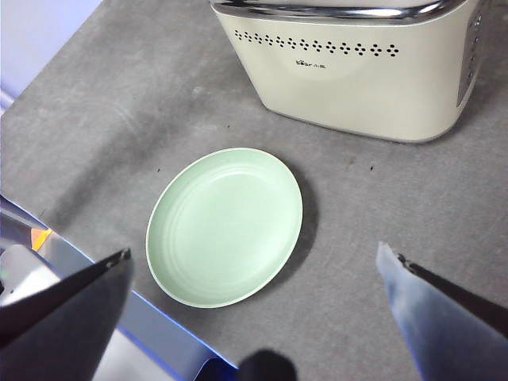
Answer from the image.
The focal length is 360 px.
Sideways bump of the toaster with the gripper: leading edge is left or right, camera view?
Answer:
Right
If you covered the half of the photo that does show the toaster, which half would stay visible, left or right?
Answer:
Left
